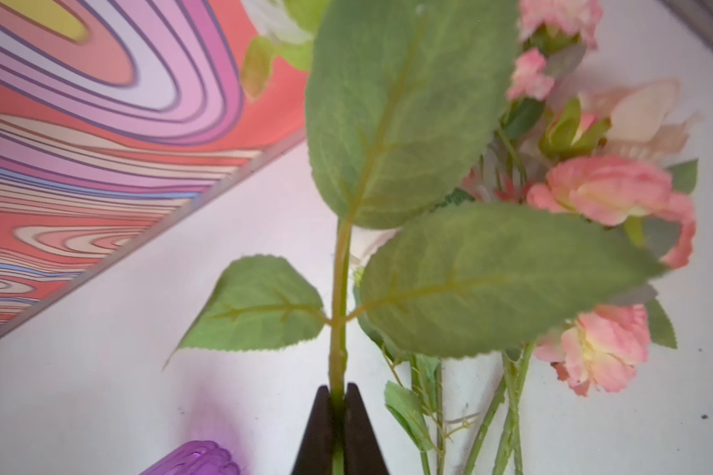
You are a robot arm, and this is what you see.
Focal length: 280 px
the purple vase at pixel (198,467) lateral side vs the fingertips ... Left
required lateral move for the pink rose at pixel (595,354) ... Right
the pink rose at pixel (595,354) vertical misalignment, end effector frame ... Down: 1.2 inches
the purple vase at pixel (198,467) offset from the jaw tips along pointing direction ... 3.0 inches
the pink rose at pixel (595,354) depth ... 5.9 inches
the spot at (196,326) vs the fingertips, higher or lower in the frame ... Higher
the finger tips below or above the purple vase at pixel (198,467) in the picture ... Above
